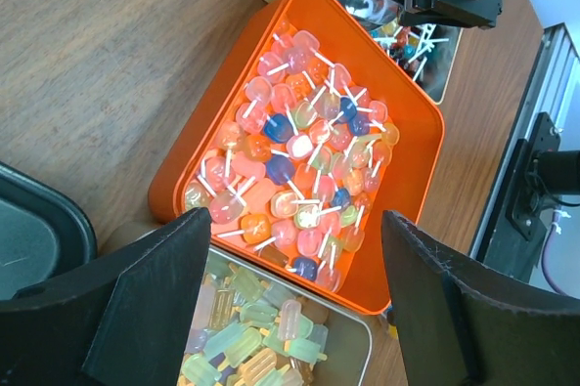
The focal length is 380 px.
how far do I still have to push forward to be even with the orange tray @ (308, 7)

Around 189 millimetres forward.

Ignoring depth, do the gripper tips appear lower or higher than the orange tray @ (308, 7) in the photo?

The gripper tips are lower in the photo.

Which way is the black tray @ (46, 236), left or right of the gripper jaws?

For the black tray @ (46, 236), it's left.

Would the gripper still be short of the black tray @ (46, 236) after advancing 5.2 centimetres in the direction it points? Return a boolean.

False

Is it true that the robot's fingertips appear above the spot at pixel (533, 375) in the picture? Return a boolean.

True.

